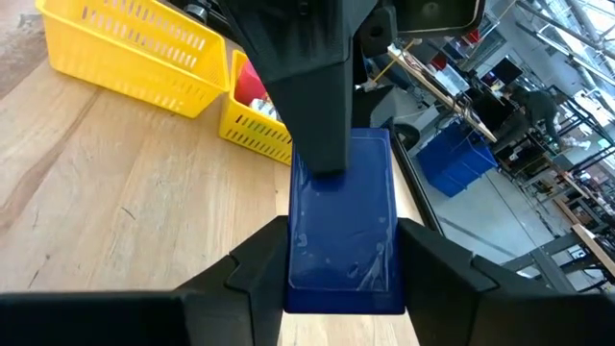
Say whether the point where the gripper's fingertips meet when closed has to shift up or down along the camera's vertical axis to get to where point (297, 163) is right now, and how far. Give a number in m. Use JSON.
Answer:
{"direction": "up", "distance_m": 0.022}

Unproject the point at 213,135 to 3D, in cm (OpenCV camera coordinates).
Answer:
(-10.4, -4.2, 33.7)

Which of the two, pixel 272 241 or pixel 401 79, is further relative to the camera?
pixel 401 79

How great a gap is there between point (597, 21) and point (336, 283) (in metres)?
5.576

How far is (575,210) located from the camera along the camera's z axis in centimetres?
441.9

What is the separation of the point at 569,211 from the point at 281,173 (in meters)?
5.605

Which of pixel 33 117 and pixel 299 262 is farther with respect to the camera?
pixel 33 117

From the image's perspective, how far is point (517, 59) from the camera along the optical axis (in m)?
4.416

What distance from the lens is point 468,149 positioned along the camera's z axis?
2872 mm

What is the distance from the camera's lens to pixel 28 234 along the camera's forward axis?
18.2 cm

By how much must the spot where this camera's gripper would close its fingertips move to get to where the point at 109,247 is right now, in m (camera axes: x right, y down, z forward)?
(-0.143, 0.029, 0.095)

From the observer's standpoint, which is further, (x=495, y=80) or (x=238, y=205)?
(x=495, y=80)

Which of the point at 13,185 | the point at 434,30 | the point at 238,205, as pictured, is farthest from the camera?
the point at 238,205

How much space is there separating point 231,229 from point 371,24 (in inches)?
7.80

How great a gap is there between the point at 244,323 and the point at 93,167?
232 millimetres

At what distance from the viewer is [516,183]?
4.815 meters

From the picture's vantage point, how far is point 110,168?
23.9cm

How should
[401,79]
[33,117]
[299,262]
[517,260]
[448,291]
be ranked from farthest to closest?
[401,79]
[517,260]
[33,117]
[299,262]
[448,291]

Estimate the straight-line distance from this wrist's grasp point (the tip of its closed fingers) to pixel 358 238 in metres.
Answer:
0.018

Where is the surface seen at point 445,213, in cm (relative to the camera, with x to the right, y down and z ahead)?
(128.2, 36.9, 293.3)

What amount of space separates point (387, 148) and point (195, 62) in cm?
34.2

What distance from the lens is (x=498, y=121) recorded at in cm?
390.4

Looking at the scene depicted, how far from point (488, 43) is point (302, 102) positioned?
18.024 feet

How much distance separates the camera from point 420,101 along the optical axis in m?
3.972

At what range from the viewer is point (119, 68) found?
0.874 ft

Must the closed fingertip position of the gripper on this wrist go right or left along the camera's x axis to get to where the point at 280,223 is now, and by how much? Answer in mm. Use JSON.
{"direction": "left", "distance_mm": 20}

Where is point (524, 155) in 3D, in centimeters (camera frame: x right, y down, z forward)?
(325.4, -29.5, 468.5)
